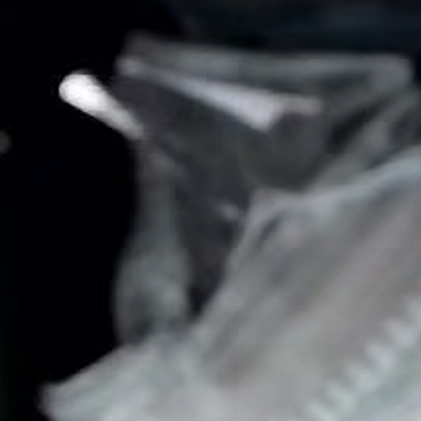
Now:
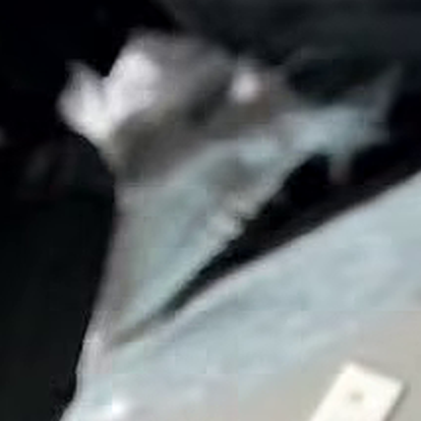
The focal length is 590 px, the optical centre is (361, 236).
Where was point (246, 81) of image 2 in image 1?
moved
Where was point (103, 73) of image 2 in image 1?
on the gripper
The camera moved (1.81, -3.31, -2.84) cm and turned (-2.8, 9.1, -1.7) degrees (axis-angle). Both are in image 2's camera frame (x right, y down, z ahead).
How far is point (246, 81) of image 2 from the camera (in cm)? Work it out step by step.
In image 1: it moved, so can't triangulate
Estimated depth ≈ 7.8 cm
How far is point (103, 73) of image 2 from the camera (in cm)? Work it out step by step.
In image 1: it moves with the camera, so can't triangulate
Estimated depth ≈ 6.9 cm
